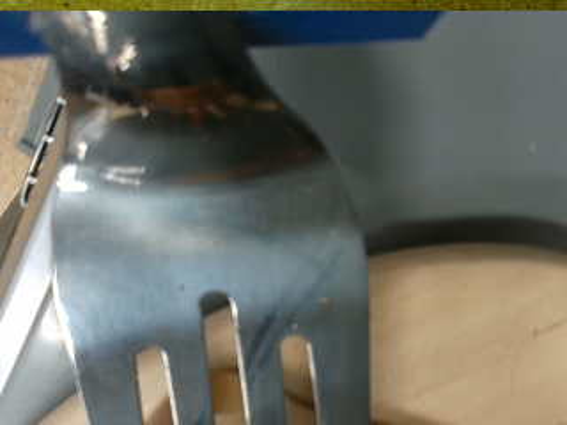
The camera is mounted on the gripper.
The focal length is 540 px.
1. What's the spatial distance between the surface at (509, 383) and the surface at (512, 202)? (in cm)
4.2 cm
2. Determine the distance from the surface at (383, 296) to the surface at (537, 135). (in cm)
5.0 cm
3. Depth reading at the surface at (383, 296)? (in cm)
11.6 cm
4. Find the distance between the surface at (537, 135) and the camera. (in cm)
12.2 cm
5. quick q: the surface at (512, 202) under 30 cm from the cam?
Yes
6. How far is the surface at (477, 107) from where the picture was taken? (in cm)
11.8 cm
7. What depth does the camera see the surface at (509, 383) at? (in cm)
12.8 cm
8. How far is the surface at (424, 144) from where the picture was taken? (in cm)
12.1 cm
